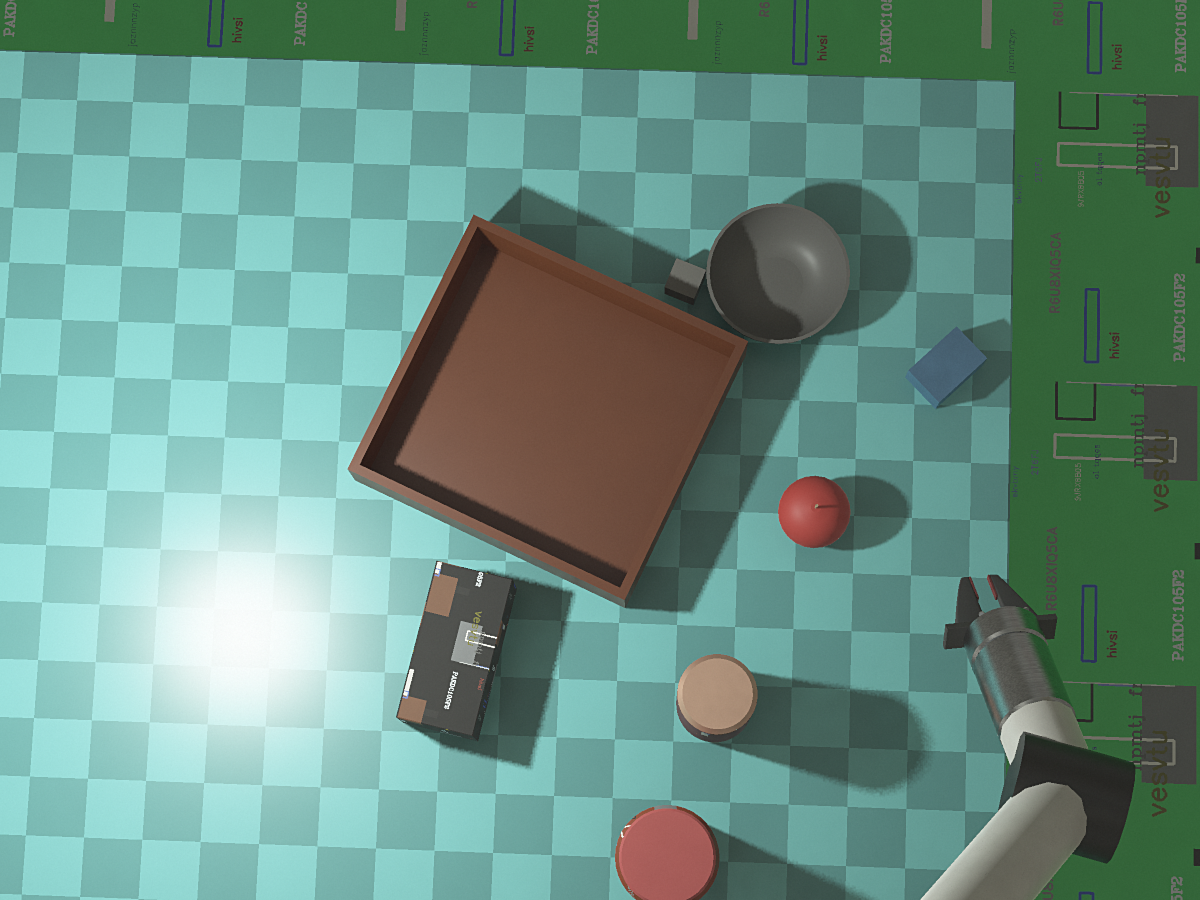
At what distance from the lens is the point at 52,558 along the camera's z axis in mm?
2452

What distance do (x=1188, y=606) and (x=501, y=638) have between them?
1254 millimetres

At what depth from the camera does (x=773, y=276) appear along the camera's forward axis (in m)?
2.476

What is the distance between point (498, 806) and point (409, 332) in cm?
42.4

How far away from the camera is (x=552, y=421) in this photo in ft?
8.071

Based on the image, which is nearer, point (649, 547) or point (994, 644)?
point (994, 644)

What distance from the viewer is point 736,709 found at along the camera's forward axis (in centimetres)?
229.8

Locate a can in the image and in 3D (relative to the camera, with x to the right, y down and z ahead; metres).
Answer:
(716, 698), at (0.096, 0.204, 2.300)

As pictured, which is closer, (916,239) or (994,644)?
(994,644)

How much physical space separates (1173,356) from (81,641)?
1.539 metres

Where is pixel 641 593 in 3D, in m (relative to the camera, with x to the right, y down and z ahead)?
(0.036, 0.125, 2.437)

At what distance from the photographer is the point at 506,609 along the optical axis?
238.0 centimetres

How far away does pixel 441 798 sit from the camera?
2.412 metres

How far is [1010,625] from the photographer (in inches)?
82.45

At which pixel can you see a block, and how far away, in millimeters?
(945,367), 2431 millimeters

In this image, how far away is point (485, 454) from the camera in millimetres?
2457

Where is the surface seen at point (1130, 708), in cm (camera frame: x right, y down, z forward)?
(63.5, 30.9, 335.4)

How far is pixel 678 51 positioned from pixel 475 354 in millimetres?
1124
